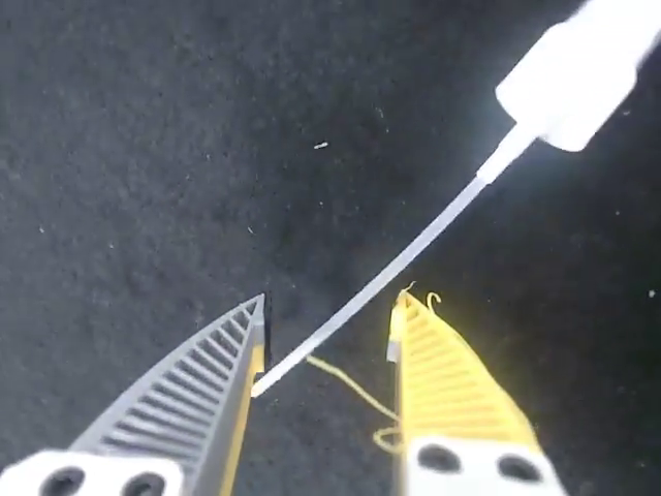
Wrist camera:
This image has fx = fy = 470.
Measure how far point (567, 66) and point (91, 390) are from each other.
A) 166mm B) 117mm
A)

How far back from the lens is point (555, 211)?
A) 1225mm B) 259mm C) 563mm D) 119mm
D)

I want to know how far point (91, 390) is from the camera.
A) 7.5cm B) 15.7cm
B)

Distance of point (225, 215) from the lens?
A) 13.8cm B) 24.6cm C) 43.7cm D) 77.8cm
A)

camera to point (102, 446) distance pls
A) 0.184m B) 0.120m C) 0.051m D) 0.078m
D)

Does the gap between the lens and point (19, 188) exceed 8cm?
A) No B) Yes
B)

